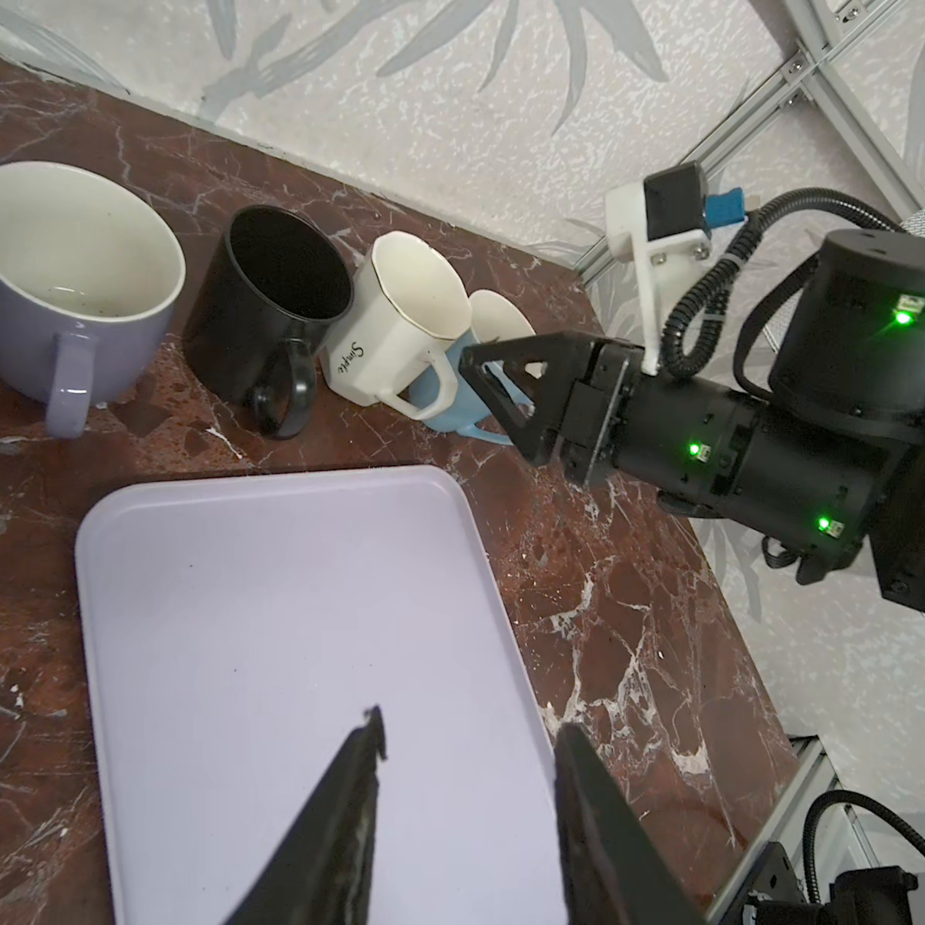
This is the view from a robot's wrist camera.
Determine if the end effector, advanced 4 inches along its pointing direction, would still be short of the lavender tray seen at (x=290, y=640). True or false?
true
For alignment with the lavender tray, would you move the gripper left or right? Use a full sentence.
To bring the tool in line with the lavender tray, nudge it left.
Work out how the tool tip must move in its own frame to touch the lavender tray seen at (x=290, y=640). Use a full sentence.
The TCP reaches the lavender tray seen at (x=290, y=640) after a tool-frame translation of 4.2 inches left, 5.7 inches down and 6.7 inches forward.
